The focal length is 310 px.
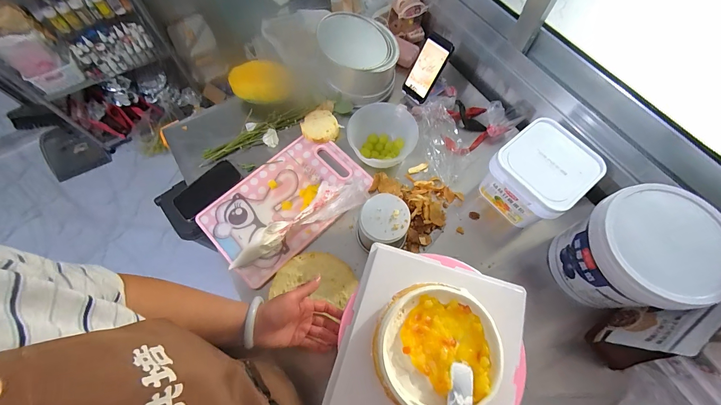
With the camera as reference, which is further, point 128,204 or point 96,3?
point 128,204

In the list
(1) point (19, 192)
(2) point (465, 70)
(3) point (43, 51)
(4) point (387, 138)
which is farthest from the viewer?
(1) point (19, 192)

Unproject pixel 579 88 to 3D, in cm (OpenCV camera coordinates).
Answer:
(51.1, -26.6, 72.1)

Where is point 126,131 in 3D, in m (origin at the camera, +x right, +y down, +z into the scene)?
(-1.169, -0.357, 1.545)

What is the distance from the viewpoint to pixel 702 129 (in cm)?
176.3

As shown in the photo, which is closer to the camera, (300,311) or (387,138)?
(300,311)

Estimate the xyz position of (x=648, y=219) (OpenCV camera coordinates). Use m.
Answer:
(0.473, 0.027, 0.507)

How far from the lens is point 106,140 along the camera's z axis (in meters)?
1.591

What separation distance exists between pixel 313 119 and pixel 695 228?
75.9 cm

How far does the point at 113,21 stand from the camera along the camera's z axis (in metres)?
1.321

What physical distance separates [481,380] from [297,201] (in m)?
0.483

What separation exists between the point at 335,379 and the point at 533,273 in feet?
1.790

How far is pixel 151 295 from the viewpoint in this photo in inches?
17.01

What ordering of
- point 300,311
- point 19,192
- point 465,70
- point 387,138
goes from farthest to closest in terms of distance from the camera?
1. point 19,192
2. point 465,70
3. point 387,138
4. point 300,311

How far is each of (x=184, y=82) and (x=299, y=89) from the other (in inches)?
40.31

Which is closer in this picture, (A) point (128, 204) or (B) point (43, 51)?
(B) point (43, 51)

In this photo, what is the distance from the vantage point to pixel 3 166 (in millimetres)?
1518

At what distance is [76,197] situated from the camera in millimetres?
1585

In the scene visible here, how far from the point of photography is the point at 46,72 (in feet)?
4.123

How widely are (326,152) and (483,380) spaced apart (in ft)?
1.854

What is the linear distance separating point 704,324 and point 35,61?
2.094 meters

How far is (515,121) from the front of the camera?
29.83 inches

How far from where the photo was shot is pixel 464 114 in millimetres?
782
